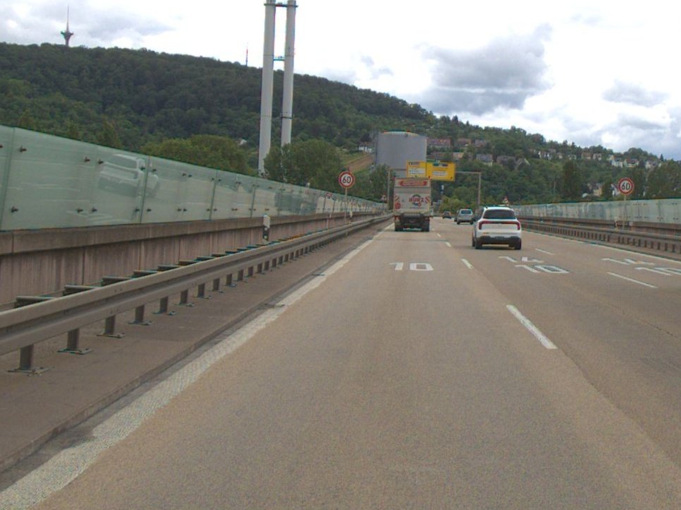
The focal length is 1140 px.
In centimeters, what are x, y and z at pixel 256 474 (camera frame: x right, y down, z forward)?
(-48, 119, 665)

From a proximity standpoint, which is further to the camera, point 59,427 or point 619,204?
point 619,204

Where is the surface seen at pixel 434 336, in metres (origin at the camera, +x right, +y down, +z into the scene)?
(1.16, 0.96, 14.12)

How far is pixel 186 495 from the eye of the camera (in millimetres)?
6299

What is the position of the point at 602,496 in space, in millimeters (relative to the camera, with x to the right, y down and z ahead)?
(1431, 1261, 6183)

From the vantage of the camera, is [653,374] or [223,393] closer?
[223,393]

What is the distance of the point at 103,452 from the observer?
7284mm

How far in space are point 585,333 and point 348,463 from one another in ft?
27.0

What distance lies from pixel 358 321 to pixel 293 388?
6060 mm

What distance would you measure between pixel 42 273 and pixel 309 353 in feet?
10.4

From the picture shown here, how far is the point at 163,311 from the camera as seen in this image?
50.8 ft

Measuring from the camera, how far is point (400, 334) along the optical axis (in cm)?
1443

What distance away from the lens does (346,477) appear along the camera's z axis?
22.1 feet

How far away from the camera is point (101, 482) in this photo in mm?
6530

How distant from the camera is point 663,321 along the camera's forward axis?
1609 centimetres

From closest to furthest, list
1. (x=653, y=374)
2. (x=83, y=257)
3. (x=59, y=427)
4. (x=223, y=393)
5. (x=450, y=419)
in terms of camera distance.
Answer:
(x=59, y=427), (x=450, y=419), (x=223, y=393), (x=653, y=374), (x=83, y=257)

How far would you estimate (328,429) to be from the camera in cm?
806

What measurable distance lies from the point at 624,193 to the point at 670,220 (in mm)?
2566

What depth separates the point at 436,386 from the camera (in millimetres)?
10077

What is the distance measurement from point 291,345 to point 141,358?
7.62ft

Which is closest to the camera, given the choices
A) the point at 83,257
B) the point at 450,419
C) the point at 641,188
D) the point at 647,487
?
the point at 647,487

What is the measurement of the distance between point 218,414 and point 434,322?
24.9ft

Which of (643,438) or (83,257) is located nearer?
(643,438)
